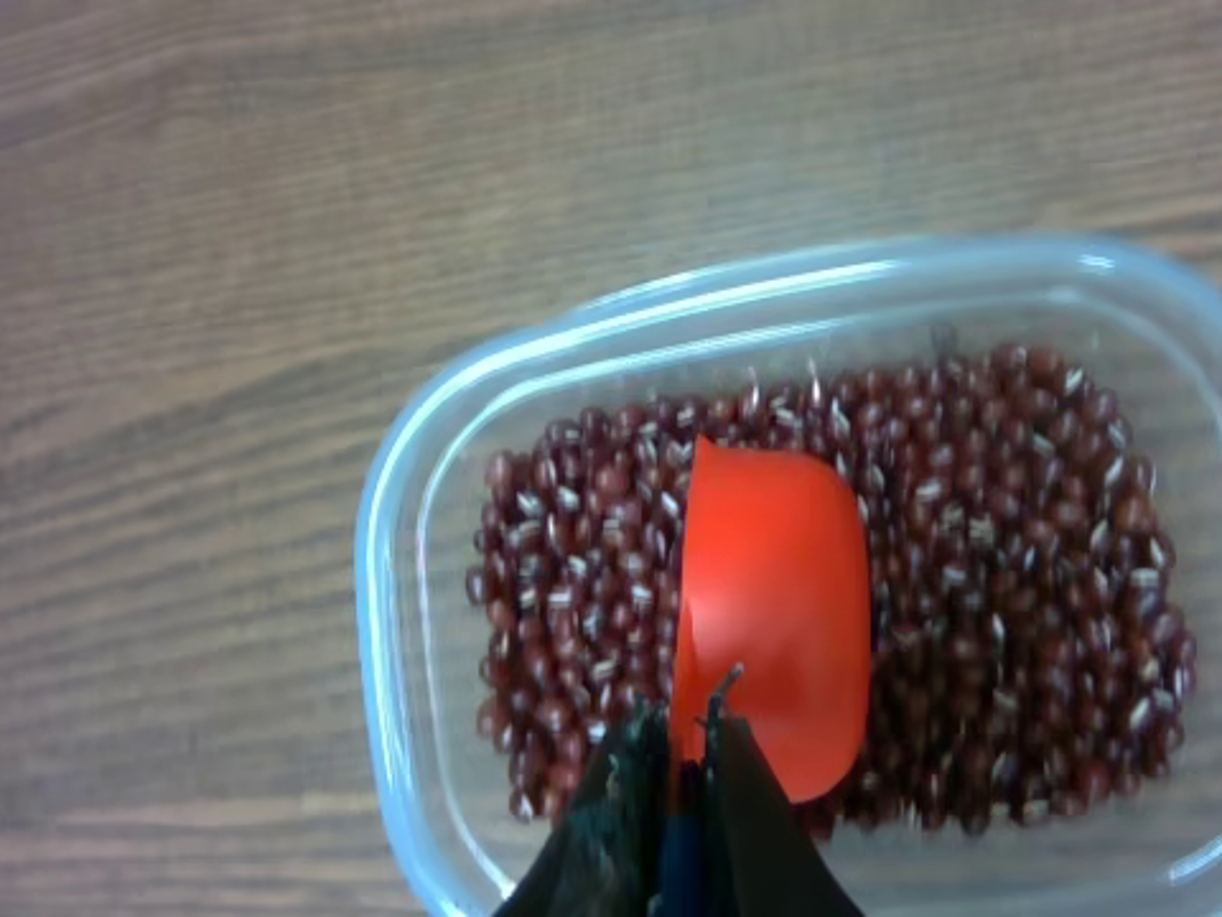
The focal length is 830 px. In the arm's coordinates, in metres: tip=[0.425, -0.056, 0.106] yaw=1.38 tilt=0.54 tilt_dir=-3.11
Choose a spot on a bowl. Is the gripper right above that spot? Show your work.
Bowl: pixel (1220, 844)
Where the gripper would land: (763, 638)
Error right in the image ≈ 0.103 m
Error up in the image ≈ -0.043 m
Image right, in the arm's axes = (cos(yaw), sin(yaw)) = (cos(1.38), sin(1.38)) = (0.190, 0.982)
Image up, in the arm's axes = (-sin(yaw), cos(yaw)) = (-0.982, 0.190)
Move = error right × image right + error up × image up = 0.103 × (0.190, 0.982) + (-0.043) × (-0.982, 0.190) = (0.062, 0.093) m
Goal = tip + move = (0.425, -0.056) + (0.062, 0.093) = (0.487, 0.037) m
Length of the move = √(0.062² + 0.093²) = 0.112 m
Lined up (within 0.02 m)? 0.112 ≥ 0.02, so no
